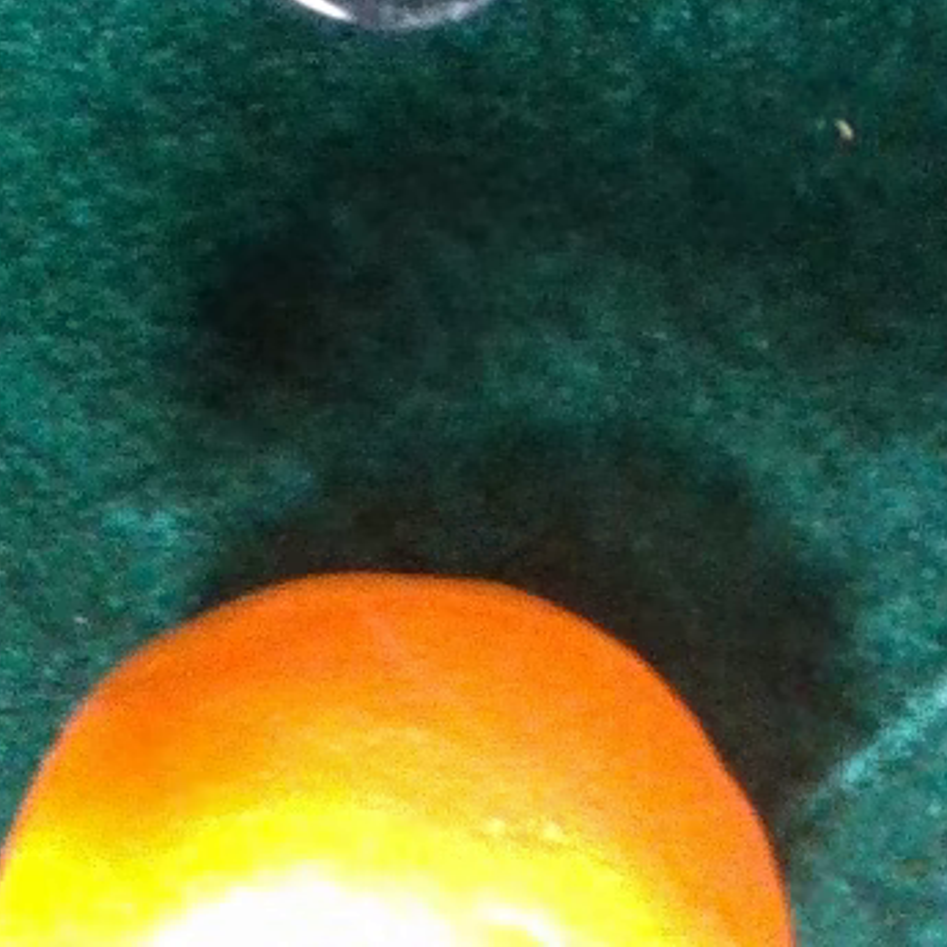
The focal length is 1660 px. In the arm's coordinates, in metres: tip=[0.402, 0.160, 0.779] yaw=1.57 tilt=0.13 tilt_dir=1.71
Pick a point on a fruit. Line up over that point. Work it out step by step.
Fruit: at (382, 769)
Where the gripper would land: (424, 407)
Offset right in the image ≈ -0.008 m
Offset up in the image ≈ -0.011 m
Image right, in the arm's axes = (cos(yaw), sin(yaw)) = (cos(1.57), sin(1.57)) = (0.001, 1.000)
Image up, in the arm's axes = (-sin(yaw), cos(yaw)) = (-1.000, 0.001)
Move = offset right × image right + offset up × image up = -0.008 × (0.001, 1.000) + (-0.011) × (-1.000, 0.001) = (0.011, -0.008) m
New position = tip + move = (0.402, 0.160) + (0.011, -0.008) = (0.413, 0.152) m
Length of the move = √(0.011² + (-0.008)²) = 0.014 m
Lined up before the move (within 0.02 m)? 0.014 < 0.02, so yes
